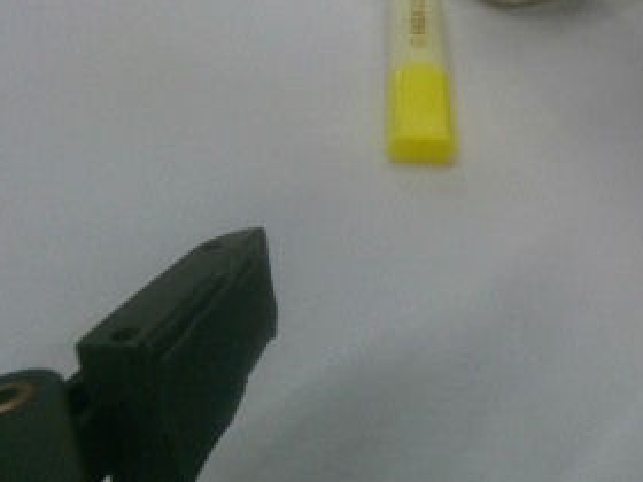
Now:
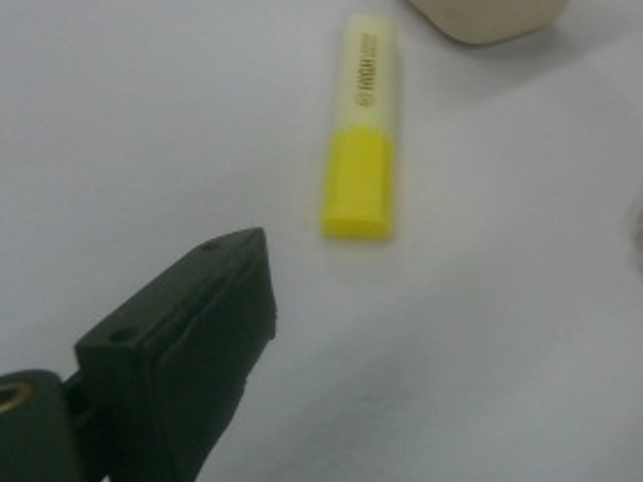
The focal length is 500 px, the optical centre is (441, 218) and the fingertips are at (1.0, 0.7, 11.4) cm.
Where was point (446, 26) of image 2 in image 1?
out of view
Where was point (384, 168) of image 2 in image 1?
[444, 97]
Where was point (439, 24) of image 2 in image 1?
out of view
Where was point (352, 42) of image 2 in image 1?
out of view
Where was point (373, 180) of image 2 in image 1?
[435, 105]
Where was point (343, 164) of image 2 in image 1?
[405, 93]
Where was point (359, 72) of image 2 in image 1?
[411, 20]
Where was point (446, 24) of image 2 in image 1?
out of view
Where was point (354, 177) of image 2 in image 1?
[418, 103]
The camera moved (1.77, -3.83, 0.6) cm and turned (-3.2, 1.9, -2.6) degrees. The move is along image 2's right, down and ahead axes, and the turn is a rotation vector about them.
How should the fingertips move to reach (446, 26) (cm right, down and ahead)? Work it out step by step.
Same point in image 1: out of view, so can't triangulate
Depth by eye ≈ 24.2 cm
Right of the camera = (x − centre x) × depth ÷ focal length = (446 − 441) × 24.2 ÷ 500 = 0.2 cm
Down from the camera = (y − centre y) × depth ÷ focal length = (26 − 218) × 24.2 ÷ 500 = -9.3 cm
From the fingertips = (right, down, depth) − fingertips = (0.2, -9.3, 24.2) − (1.0, 0.7, 11.4) = (-0.8, -10.0, 12.8) cm
Is that point where the fingertips would close? no
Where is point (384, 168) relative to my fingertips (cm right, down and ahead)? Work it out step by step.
Same point in image 1: (444, 97)
Lens distortion: small
With the camera's turn undone = (444, 97) rotated by (3.2, -1.9, 2.6) degrees = (434, 67)
Disparity in y = 67 − 168 = -101 px
Pixels from centre = 67 − 218 = -151 px
Depth = (focal length × move down − pixels from centre × move ahead) ÷ disparity = (500 × (-3.83) − (-151) × 0.6) ÷ (-101) = (-1915 − (-90.6)) ÷ (-101) = -1824.4 ÷ (-101) = 18.1 cm
Right of the camera = (x − centre x) × depth ÷ focal length = (384 − 441) × 18.1 ÷ 500 = -2.1 cm
Down from the camera = (y − centre y) × depth ÷ focal length = (168 − 218) × 18.1 ÷ 500 = -1.8 cm
From the fingertips = (right, down, depth) − fingertips = (-2.1, -1.8, 18.1) − (1.0, 0.7, 11.4) = (-3.1, -2.5, 6.7) cm
Is that point where the fingertips would close? no
